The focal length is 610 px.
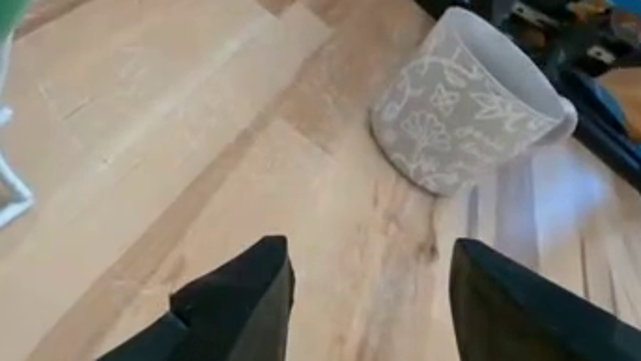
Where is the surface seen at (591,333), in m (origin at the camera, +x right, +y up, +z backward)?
(0.031, -0.017, -0.070)

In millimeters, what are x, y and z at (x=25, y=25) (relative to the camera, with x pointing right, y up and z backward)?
(-142, 75, -282)

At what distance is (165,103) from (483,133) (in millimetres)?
191

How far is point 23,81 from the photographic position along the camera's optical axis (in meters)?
0.26

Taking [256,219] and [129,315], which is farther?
[256,219]

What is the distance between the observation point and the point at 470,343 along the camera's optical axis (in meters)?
0.10

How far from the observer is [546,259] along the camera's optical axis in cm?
46.5

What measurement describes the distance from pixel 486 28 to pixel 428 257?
0.572ft

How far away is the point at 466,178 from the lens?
1.329 feet

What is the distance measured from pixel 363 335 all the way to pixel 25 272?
0.15m

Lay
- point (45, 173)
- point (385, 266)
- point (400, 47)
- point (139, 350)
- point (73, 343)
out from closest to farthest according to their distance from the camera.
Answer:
point (139, 350) < point (73, 343) < point (45, 173) < point (385, 266) < point (400, 47)

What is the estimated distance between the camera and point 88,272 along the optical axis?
0.22 m

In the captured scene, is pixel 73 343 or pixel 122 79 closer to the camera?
pixel 73 343

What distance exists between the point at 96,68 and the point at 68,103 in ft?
0.11

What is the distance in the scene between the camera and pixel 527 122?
0.36m

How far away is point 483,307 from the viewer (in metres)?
0.09

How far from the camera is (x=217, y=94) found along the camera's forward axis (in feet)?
1.13

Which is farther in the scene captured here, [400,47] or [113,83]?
[400,47]

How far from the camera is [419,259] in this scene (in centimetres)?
36.2

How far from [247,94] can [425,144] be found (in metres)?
0.12

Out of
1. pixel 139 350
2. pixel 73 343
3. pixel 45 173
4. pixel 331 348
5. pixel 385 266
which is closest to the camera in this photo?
pixel 139 350

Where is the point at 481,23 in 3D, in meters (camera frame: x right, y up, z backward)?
(0.113, 0.111, -0.427)
